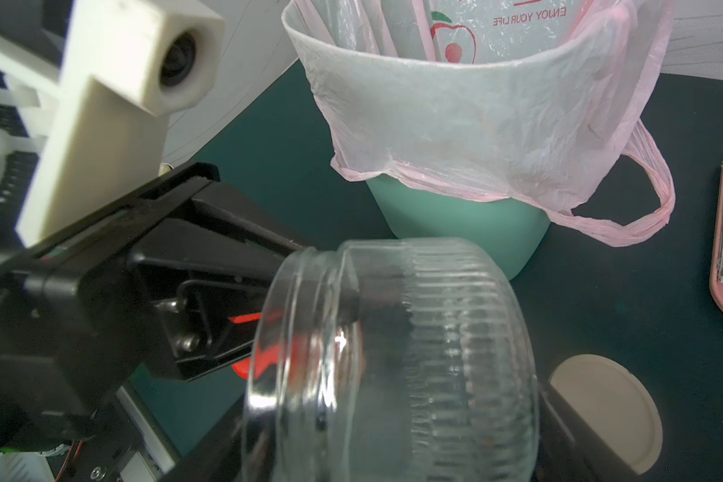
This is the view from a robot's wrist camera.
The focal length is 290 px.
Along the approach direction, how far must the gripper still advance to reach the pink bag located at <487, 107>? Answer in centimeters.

About 8.0 centimeters

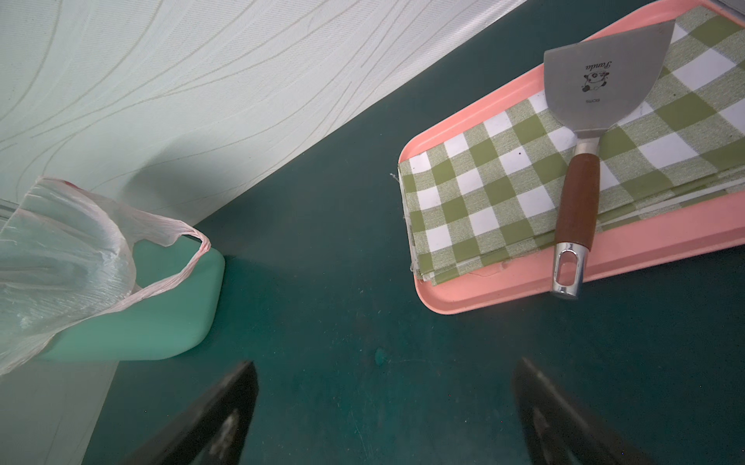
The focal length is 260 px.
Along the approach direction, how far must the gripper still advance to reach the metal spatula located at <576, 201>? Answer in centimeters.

About 12.6 centimeters

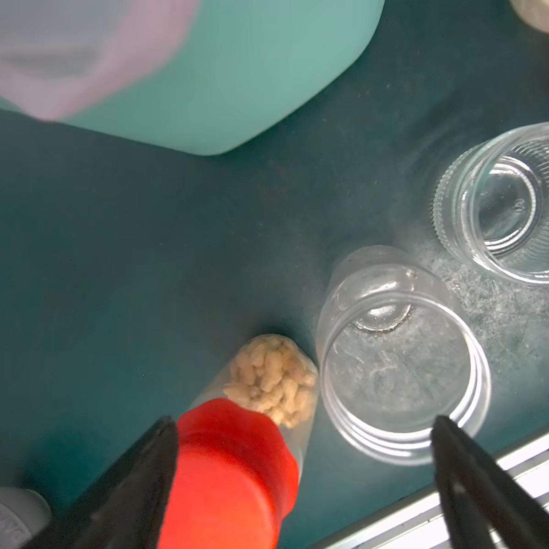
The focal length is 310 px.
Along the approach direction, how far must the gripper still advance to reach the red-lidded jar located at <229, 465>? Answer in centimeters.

About 1.6 centimeters

